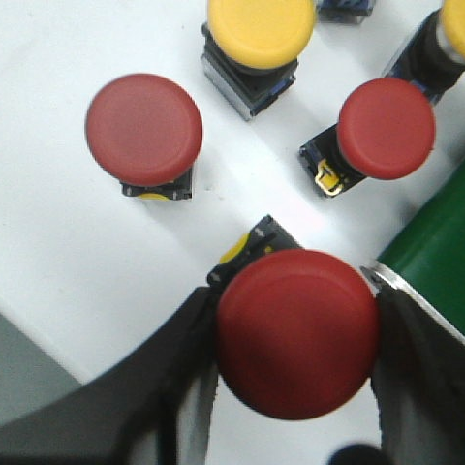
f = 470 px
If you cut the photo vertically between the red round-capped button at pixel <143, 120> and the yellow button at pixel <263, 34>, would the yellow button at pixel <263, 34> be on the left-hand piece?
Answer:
no
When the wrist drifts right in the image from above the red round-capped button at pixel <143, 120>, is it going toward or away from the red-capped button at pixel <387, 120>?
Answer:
toward
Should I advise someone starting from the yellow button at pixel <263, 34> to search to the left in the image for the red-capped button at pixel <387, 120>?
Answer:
no
